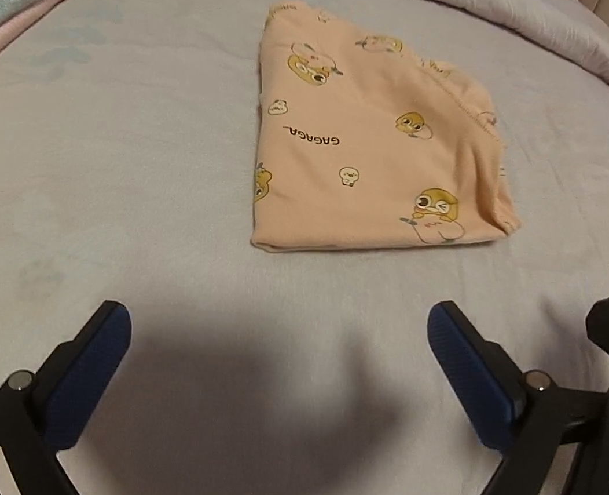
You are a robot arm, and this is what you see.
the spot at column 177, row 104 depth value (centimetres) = 25.0
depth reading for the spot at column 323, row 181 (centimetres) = 20.9
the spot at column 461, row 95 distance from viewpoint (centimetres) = 22.5
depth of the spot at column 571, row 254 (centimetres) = 25.0
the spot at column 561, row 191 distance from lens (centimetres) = 28.9
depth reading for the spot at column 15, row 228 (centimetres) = 17.4
